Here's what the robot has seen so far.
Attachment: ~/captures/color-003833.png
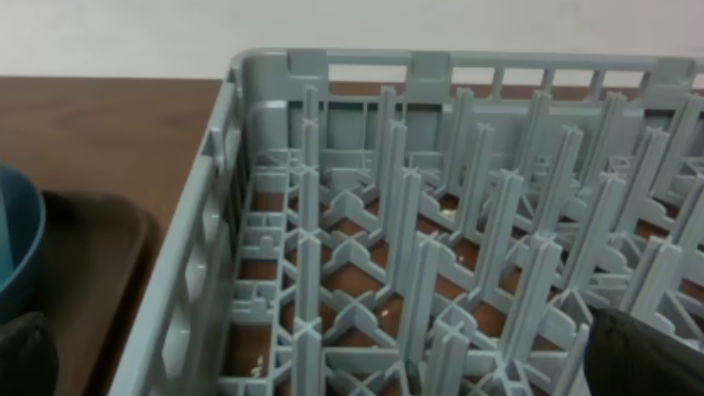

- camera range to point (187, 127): 506 millimetres
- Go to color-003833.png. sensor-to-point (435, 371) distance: 216 millimetres
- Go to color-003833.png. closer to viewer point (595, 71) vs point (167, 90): point (595, 71)
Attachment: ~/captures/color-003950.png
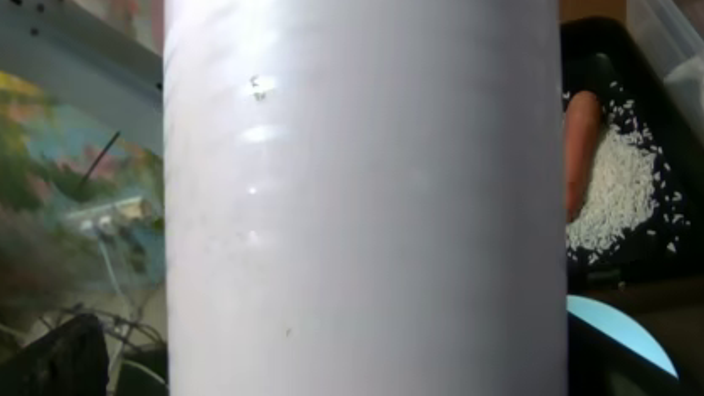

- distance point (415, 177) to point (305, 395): 29 millimetres
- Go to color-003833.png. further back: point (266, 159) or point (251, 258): point (266, 159)
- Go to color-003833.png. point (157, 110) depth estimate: 528 millimetres
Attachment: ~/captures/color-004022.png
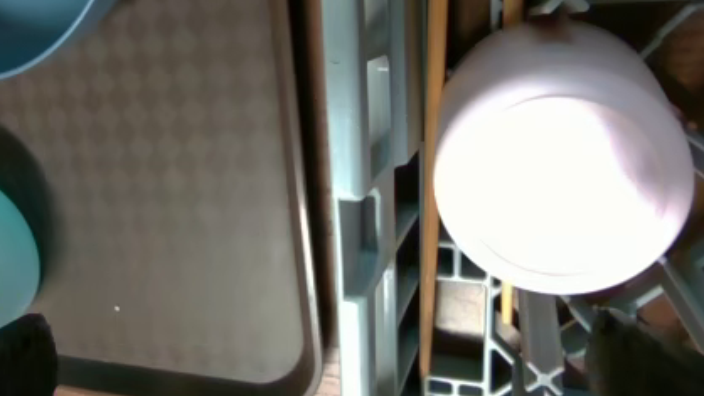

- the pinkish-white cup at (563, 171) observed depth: 127 millimetres
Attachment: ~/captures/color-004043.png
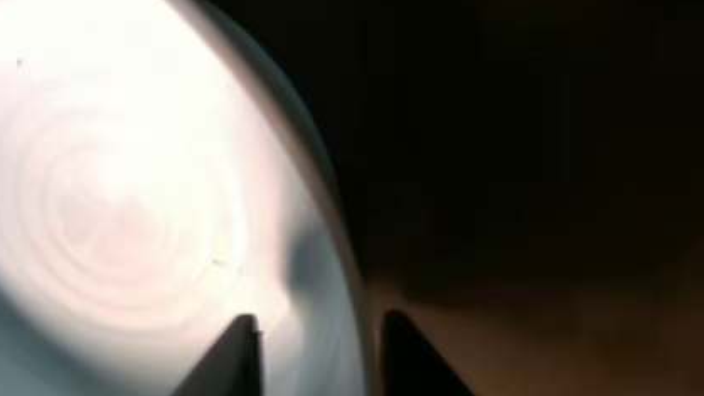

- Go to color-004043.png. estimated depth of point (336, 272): 103 millimetres
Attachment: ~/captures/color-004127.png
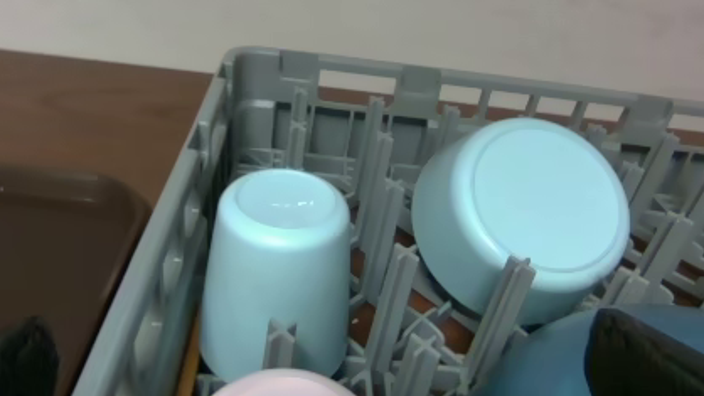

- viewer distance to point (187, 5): 552 millimetres
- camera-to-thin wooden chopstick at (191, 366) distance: 260 millimetres
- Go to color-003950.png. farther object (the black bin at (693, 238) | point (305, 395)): the black bin at (693, 238)
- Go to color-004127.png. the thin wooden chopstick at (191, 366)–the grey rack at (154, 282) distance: 71 millimetres
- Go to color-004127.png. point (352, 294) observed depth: 342 millimetres
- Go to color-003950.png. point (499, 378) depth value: 69 millimetres
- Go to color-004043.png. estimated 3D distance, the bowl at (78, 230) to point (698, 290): 116 millimetres
